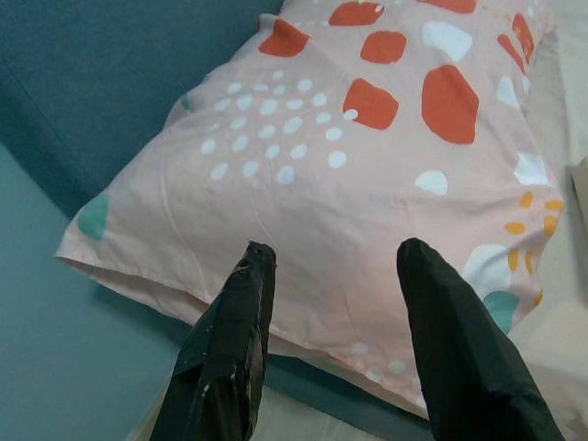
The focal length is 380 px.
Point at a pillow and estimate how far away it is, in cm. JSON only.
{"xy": [367, 165], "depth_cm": 25.9}
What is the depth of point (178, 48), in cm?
39.6
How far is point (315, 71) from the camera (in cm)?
31.3
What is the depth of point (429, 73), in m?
0.30
